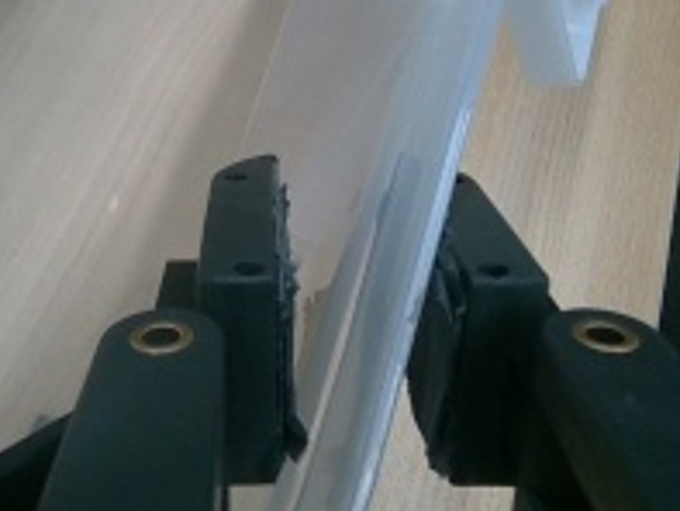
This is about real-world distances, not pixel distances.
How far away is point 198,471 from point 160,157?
133 millimetres

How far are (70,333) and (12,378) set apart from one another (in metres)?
0.015

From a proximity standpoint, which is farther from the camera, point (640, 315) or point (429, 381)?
point (640, 315)

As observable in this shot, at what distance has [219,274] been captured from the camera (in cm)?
7.9

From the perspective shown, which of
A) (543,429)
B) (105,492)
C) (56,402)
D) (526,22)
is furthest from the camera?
(56,402)

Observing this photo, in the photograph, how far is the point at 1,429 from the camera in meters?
0.150

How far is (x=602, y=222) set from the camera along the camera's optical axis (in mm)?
208

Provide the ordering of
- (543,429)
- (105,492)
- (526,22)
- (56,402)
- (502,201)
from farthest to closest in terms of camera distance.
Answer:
(502,201) > (56,402) > (526,22) > (543,429) > (105,492)

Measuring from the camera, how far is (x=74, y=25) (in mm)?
183

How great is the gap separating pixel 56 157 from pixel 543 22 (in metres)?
0.111

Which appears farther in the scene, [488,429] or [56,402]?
[56,402]

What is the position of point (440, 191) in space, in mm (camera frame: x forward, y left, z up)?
(83, -11, 7)

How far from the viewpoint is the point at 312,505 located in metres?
0.084

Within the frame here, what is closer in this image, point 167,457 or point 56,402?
point 167,457

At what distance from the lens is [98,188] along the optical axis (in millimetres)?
172

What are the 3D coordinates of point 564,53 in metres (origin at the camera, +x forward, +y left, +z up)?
(0.135, -0.040, 0.036)

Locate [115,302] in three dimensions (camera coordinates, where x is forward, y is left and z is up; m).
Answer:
(0.165, 0.050, -0.010)

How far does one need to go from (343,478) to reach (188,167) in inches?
4.48

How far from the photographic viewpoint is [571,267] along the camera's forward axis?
20.0 cm

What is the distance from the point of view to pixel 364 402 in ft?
0.269

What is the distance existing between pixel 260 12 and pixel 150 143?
0.050m

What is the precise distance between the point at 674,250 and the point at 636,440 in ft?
0.656

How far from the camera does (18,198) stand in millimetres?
166
